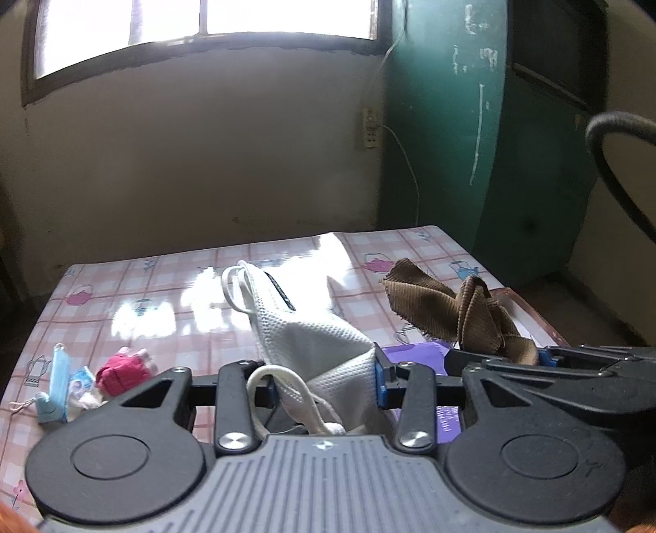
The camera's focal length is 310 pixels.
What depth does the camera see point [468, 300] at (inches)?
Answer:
6.7 in.
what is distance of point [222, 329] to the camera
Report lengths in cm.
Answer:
42.3 cm.
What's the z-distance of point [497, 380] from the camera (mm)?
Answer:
84 mm.
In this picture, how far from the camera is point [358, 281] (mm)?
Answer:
530 mm.
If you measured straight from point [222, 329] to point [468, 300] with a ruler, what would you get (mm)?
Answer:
352 mm.
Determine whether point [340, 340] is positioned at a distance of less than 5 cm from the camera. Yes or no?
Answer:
No.
